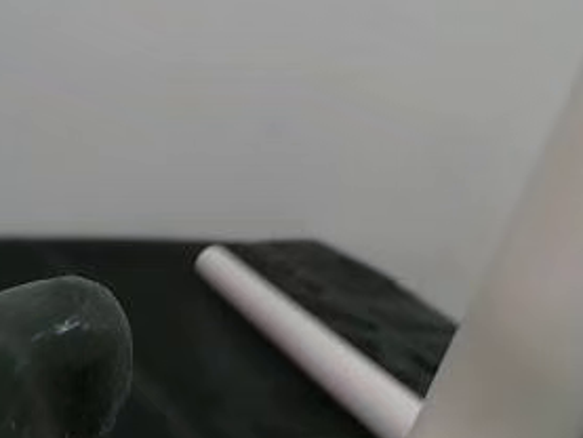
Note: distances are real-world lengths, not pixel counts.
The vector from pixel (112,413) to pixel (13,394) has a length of 2.6 centimeters.
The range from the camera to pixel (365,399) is 51.4 centimeters.
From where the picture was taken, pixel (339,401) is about 53.3 centimeters away.
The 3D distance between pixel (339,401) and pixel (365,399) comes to 2.4 centimeters.
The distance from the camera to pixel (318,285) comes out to 78.0 centimeters.
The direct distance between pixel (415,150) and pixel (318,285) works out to 17.9 centimeters.
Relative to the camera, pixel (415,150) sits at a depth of 85.5 centimeters.
